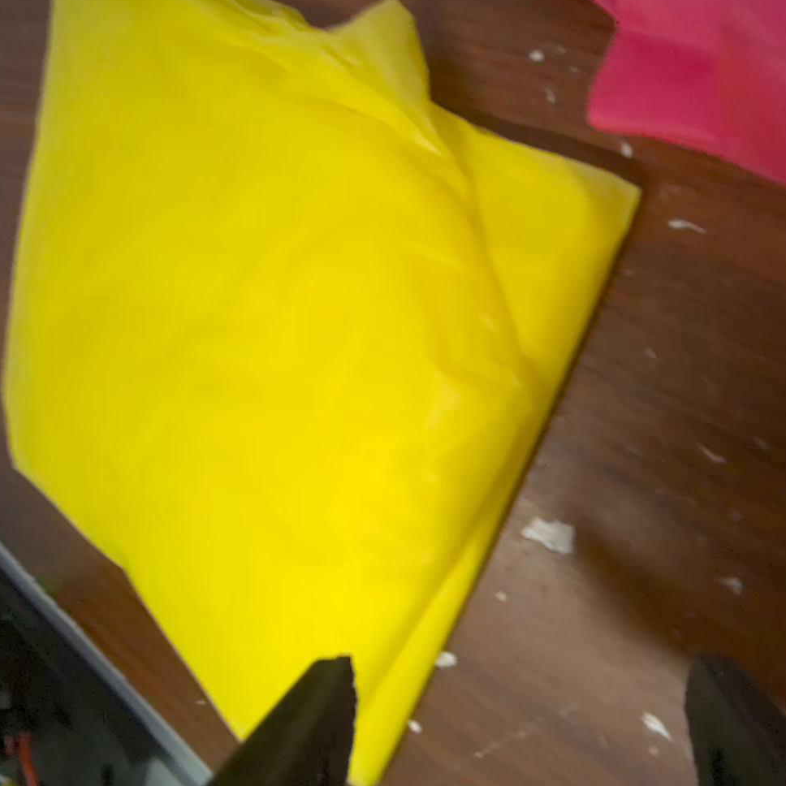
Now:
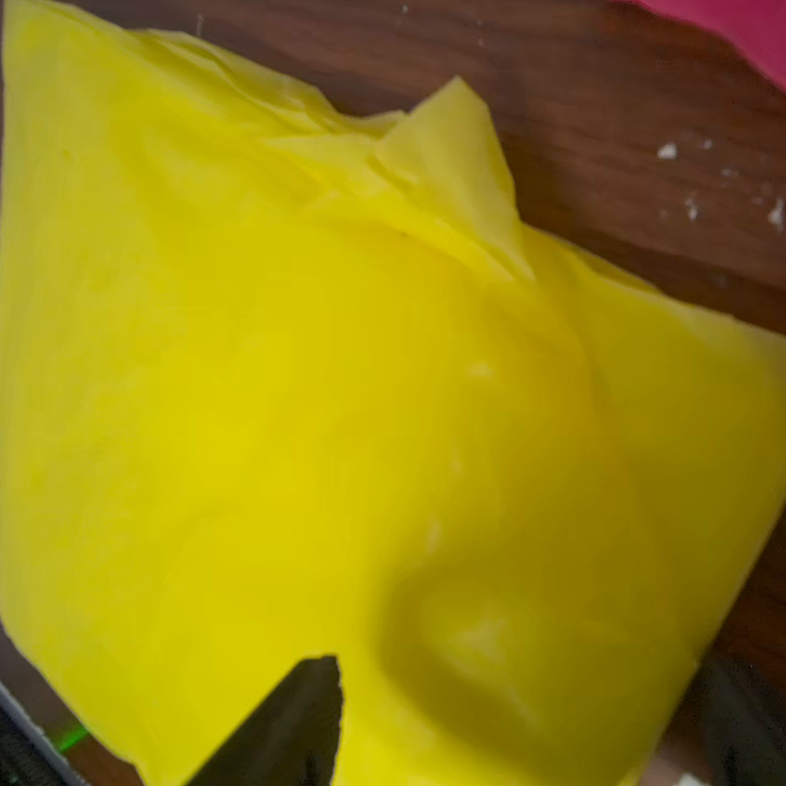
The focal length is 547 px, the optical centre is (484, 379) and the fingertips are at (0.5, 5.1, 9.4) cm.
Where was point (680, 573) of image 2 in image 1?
[529, 349]
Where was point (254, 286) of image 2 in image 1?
[240, 151]
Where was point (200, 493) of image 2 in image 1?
[188, 320]
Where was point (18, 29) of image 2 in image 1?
out of view
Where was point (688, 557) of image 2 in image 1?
[533, 337]
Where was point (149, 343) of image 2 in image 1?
[156, 203]
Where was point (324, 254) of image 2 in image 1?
[292, 125]
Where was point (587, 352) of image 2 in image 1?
[470, 186]
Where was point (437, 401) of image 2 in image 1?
[368, 230]
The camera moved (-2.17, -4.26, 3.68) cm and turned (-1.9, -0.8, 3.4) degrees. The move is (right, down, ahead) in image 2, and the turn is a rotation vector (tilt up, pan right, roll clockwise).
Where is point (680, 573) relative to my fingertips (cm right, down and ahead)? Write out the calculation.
Match in image 1: (529, 349)
Lens distortion: small
With the camera's turn undone = (529, 349) rotated by (1.9, 0.8, -3.4) degrees = (534, 328)
Parallax in y = 328 - 573 = -245 px
Pixels from centre = 328 - 379 = -51 px
Depth = (focal length * move down - pixels from centre * move ahead) / parallax = (547 * (-4.26) - (-51) * 3.68) / (-245) = (-2330.22 - (-187.68)) / (-245) = -2142.54 / (-245) = 8.7 cm
Right of the camera ~ 3.1 cm
Down from the camera ~ 2.9 cm
From the fingertips = (right, down, depth) - fingertips = (3.1, 2.9, 8.7) - (0.5, 5.1, 9.4) = (2.6, -2.2, -0.7) cm
Between the fingers? no
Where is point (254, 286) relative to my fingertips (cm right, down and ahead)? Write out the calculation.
Match in image 1: (240, 151)
Lens distortion: small, but non-square pixels can throw off triangulation
Depth ~ 11.2 cm
Right of the camera = (x - centre x) * depth / focal length = (254 - 484) * 11.2 / 547 = -4.7 cm
Down from the camera = (y - centre y) * depth / focal length = (286 - 379) * 11.2 / 547 = -1.9 cm
From the fingertips = (right, down, depth) - fingertips = (-4.7, -1.9, 11.2) - (0.5, 5.1, 9.4) = (-5.2, -7.0, 1.8) cm
Between the fingers? no
